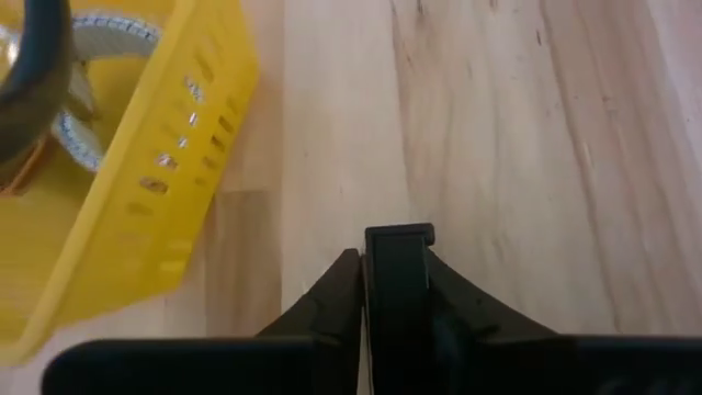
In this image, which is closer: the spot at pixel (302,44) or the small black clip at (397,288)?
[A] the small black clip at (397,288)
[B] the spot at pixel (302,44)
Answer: [A]
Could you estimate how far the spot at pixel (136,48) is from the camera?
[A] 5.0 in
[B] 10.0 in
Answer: [A]
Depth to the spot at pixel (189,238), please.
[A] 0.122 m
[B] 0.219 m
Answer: [A]
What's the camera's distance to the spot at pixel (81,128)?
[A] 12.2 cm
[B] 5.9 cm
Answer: [A]
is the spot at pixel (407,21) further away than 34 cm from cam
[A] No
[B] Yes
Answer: [A]
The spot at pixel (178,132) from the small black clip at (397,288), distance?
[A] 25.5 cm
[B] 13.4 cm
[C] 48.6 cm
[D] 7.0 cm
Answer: [D]
